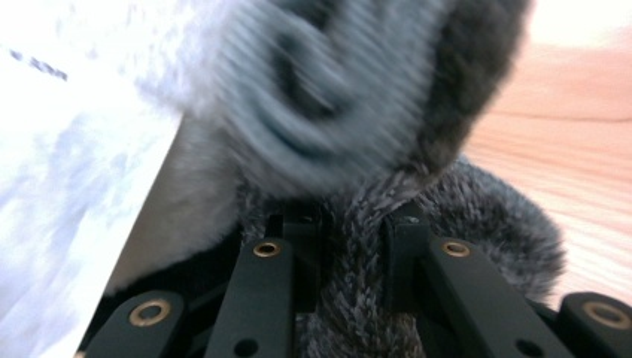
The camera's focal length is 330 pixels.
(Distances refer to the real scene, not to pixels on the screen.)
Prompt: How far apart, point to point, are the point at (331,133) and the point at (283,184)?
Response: 1.9 cm.

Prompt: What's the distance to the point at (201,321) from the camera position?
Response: 6.4 cm.

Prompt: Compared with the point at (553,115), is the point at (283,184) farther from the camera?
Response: No.

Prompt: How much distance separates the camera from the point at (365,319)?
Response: 7.9 cm.

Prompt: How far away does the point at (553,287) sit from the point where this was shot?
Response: 9.3 cm.

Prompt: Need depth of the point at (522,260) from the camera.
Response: 9.2 cm.

